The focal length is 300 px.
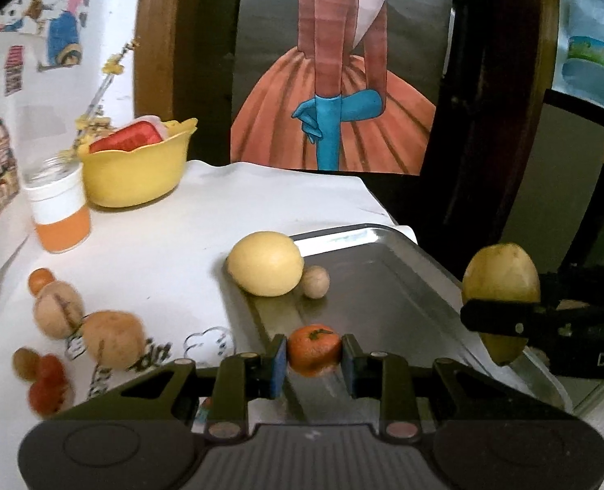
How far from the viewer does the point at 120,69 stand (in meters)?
0.284

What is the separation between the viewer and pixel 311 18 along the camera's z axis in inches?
23.86

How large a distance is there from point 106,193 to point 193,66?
17.55 inches

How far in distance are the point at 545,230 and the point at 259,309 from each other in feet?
2.323

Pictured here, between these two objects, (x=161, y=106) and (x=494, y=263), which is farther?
(x=161, y=106)

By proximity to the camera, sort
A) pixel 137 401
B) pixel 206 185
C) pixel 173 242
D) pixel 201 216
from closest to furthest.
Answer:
1. pixel 137 401
2. pixel 173 242
3. pixel 201 216
4. pixel 206 185

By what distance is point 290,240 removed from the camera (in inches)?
9.99

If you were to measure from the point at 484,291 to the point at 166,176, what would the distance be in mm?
401

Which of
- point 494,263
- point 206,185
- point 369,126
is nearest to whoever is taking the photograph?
point 494,263

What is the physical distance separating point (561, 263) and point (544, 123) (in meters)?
0.347

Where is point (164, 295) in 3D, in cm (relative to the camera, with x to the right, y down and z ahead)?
(-12.5, 4.4, 25.1)

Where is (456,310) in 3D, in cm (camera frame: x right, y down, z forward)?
(14.3, 5.9, 24.9)

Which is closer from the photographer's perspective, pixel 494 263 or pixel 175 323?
pixel 494 263

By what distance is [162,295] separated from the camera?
251 mm

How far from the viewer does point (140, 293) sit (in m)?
0.250

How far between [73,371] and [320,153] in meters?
0.778

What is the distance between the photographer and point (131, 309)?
0.232 meters

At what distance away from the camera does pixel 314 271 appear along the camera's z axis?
25.6 centimetres

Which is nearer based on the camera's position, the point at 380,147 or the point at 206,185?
the point at 206,185

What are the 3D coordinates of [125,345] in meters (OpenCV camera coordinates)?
(-0.115, 0.063, 0.164)

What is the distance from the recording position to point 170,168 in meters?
0.388

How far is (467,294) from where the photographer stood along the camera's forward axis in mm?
157

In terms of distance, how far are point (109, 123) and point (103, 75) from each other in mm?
215
